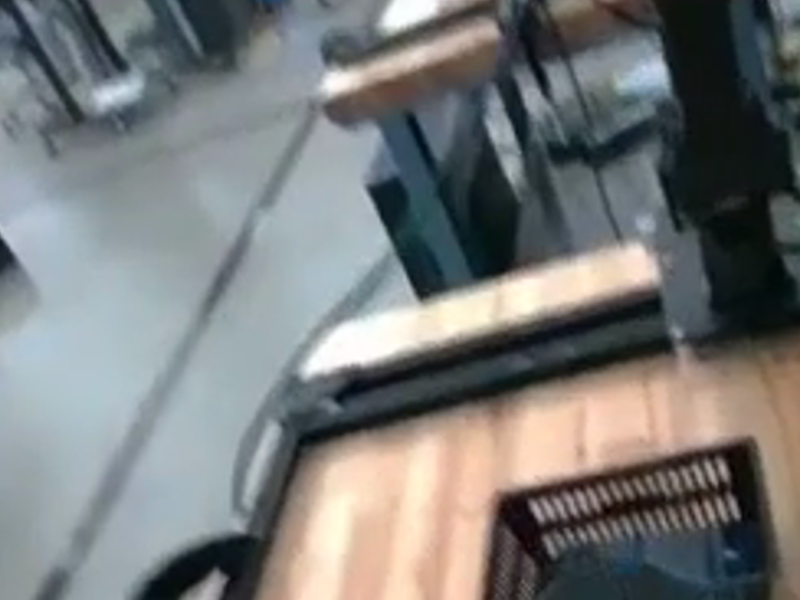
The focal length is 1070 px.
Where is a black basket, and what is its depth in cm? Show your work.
Location: (673, 516)
Opposite edges: (489, 539), (767, 535)
Size in pixels = sqrt((767 - 489)**2 + (539 - 535)**2) = 278 px
Actual size ~ 15.5 cm
Depth = focal length * actual size / size in pixels = 1070 * 15.5 / 278 = 59.7 cm
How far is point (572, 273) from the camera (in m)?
0.921
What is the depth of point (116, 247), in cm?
443.1
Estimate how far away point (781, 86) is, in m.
3.183
